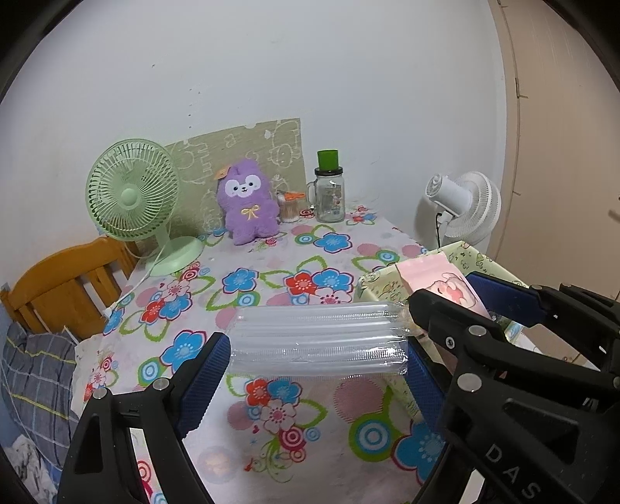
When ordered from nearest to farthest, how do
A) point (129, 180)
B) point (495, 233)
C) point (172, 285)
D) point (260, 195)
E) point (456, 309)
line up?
point (456, 309)
point (129, 180)
point (172, 285)
point (260, 195)
point (495, 233)

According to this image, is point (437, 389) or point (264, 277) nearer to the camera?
point (437, 389)

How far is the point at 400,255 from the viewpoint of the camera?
46.5cm

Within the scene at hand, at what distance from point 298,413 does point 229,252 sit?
1.334ft

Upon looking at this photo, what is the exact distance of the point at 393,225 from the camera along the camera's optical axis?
576 millimetres

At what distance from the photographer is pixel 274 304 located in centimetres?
37.9

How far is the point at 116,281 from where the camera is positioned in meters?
0.602

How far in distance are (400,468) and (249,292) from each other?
0.351m

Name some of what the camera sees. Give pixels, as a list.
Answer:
- clear inflated air-column cushion (320, 341)

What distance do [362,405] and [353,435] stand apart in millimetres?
38

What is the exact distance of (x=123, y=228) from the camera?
367mm

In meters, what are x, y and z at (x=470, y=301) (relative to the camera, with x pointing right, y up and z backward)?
(0.089, -0.017, -0.112)

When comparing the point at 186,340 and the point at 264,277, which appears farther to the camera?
the point at 264,277

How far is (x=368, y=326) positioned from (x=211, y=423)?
0.229 m

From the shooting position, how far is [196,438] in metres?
0.199

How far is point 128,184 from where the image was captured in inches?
12.82

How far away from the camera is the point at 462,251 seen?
30.3 cm

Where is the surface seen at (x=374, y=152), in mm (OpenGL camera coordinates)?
(202, 382, -688)
